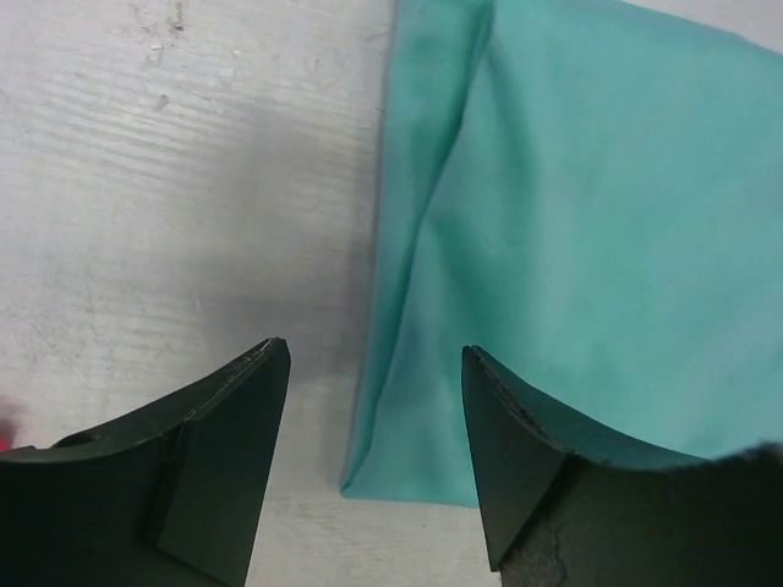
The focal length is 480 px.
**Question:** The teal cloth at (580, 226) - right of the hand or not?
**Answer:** Yep.

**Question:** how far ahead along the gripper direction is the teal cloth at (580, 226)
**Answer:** 5.3 cm.

